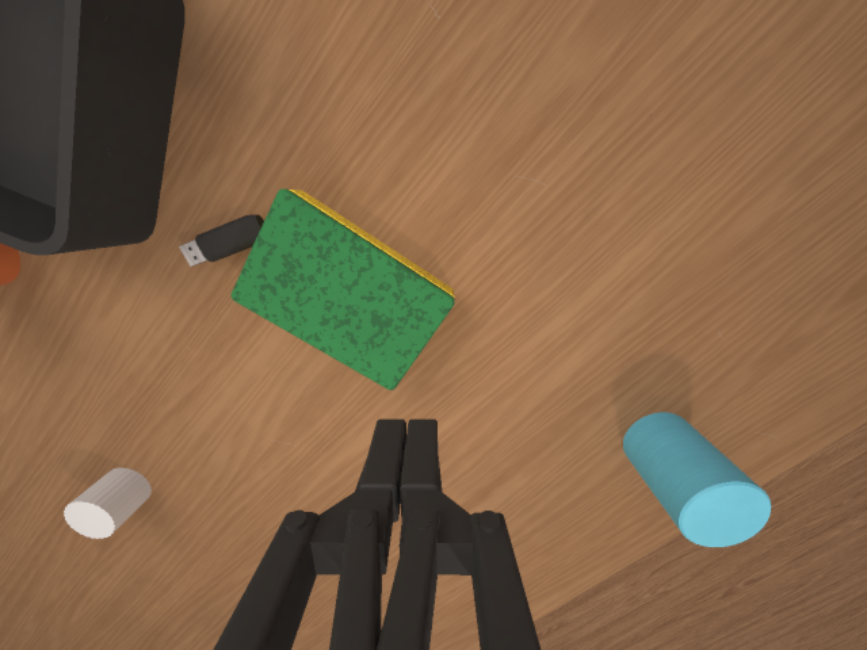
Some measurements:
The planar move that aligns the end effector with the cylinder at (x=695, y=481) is 6 inches to the right and 2 inches down.
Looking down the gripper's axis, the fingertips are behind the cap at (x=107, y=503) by 3 inches.
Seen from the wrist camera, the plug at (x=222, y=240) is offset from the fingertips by 4 inches to the left.
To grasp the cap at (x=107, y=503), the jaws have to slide left.
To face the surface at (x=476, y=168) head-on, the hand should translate 1 inch to the right and 4 inches up.
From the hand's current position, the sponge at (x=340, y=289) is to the left.
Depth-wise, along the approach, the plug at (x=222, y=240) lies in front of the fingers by 4 inches.
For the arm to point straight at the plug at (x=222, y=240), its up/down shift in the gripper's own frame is 2 inches up.
